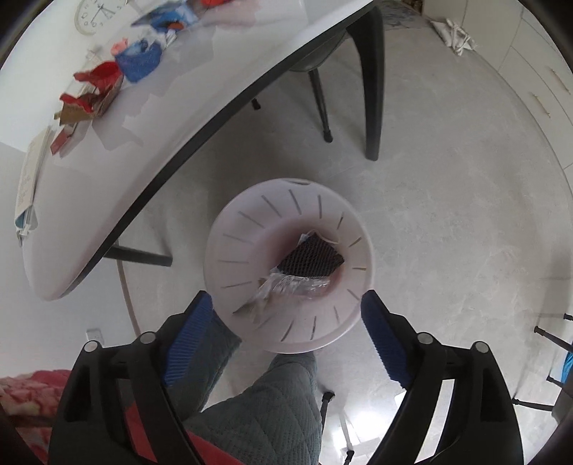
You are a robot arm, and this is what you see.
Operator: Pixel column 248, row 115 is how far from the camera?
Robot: 984 millimetres
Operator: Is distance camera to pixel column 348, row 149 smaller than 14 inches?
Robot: No
